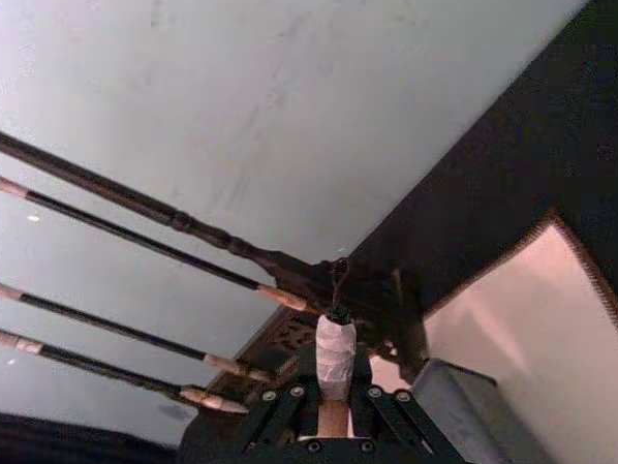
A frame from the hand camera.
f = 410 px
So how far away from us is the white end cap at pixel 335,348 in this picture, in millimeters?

I'd estimate 146 mm.

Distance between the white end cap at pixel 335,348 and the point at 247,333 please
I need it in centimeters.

I get 53.7 cm.

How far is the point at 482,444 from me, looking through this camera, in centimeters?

Around 18.6 cm.

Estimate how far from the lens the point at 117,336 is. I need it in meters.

Somewhere near 0.687 m.

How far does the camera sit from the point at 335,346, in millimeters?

Roughly 146 mm.

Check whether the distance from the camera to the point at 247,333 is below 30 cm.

No

